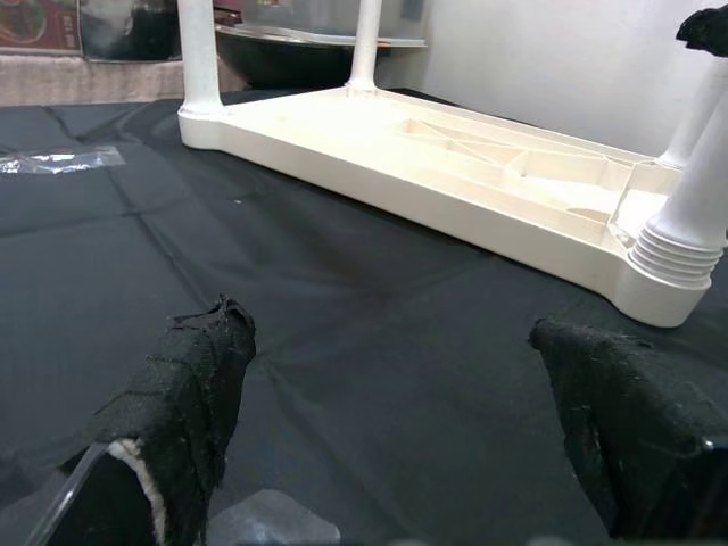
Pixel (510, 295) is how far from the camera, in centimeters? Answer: 33.0 cm
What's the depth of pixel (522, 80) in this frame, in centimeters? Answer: 79.7 cm
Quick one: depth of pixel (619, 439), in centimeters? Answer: 7.3 cm
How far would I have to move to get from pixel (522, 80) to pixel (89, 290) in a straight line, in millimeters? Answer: 762 mm
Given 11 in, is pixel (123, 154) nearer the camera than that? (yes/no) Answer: no
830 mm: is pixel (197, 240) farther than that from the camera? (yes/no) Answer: no
